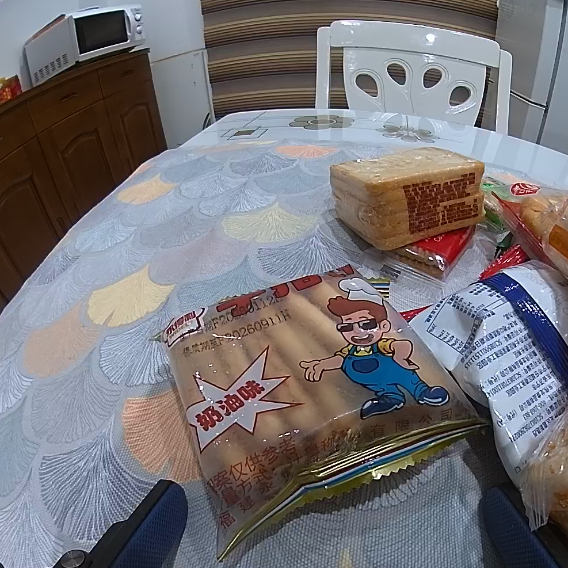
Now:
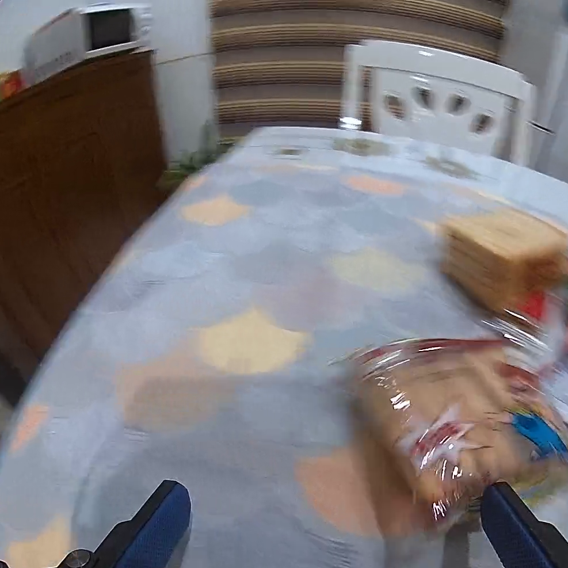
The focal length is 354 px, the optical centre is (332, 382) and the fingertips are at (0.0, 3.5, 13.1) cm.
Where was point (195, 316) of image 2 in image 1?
[97, 281]
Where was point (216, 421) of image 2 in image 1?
[80, 367]
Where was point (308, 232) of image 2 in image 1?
[218, 199]
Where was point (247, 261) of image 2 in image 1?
[154, 230]
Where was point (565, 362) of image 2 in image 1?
[454, 294]
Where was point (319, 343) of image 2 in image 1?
[182, 294]
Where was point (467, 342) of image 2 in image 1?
[294, 283]
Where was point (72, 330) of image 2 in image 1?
[12, 303]
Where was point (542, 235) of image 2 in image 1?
[448, 164]
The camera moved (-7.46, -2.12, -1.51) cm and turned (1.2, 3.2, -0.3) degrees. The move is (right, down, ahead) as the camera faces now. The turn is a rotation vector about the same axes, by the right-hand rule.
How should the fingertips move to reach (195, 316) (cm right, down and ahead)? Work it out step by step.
Match in image 1: (97, 281)
Lens distortion: too large to triangulate
Depth ≈ 17.5 cm
Right of the camera ≈ -7.3 cm
Down from the camera ≈ -3.5 cm
Offset = (right, down, depth) - fingertips = (-7.3, -3.5, 17.5) - (0.0, 3.5, 13.1) = (-7.3, -7.0, 4.4) cm
Between the fingers? no
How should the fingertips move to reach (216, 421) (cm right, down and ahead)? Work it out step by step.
Match in image 1: (80, 367)
Lens distortion: too large to triangulate
Depth ≈ 14.1 cm
Right of the camera ≈ -4.8 cm
Down from the camera ≈ 1.6 cm
Offset = (right, down, depth) - fingertips = (-4.8, 1.6, 14.1) - (0.0, 3.5, 13.1) = (-4.8, -1.9, 1.0) cm
Between the fingers? no
